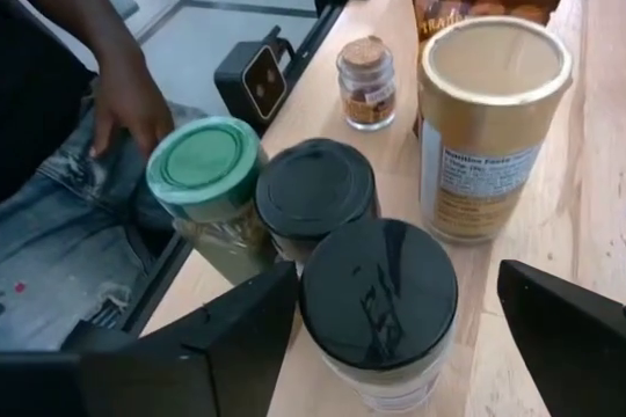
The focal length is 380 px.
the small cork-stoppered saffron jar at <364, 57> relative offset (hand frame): left 7 millimeters, up 64 millimeters, forward 177 millimeters
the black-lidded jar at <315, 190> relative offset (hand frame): left 25 millimeters, up 16 millimeters, forward 29 millimeters
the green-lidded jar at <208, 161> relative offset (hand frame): left 69 millimeters, up 23 millimeters, forward 48 millimeters
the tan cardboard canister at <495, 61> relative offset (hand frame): right 46 millimeters, up 59 millimeters, forward 70 millimeters
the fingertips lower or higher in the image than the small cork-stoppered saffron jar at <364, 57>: lower
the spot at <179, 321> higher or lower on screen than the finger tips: lower
